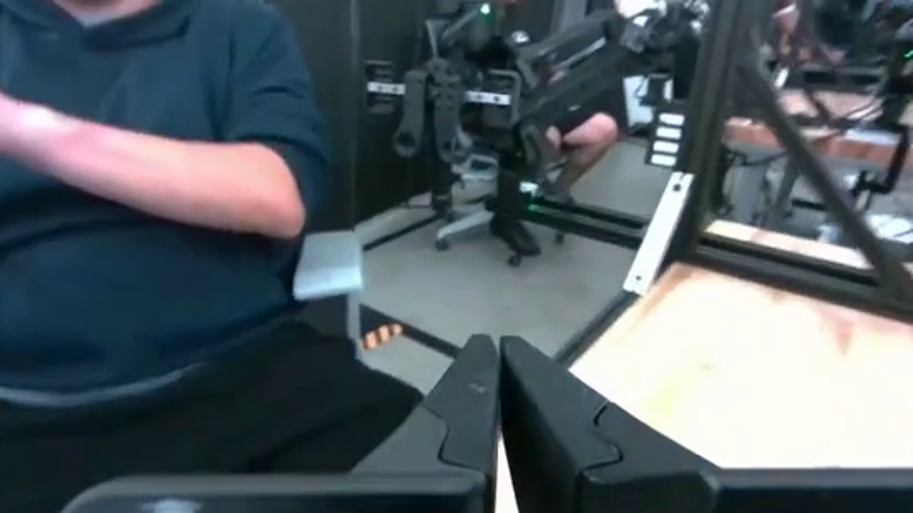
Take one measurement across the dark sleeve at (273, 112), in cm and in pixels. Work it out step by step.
Physical span: about 9.7 cm
Edges: (224, 127), (314, 101)
Apparent span = sqrt((314 - 224)^2 + (127 - 101)^2) = 94 px
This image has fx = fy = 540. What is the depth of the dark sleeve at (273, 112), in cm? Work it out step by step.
Depth = focal length * physical span / apparent span = 540 * 9.7 / 94 = 55.7 cm
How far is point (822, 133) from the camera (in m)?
1.395
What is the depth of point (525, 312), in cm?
219.0
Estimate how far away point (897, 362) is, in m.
0.472
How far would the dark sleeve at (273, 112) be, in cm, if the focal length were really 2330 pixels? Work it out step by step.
Depth = focal length * physical span / apparent span = 2330 * 9.7 / 94 = 240.4 cm
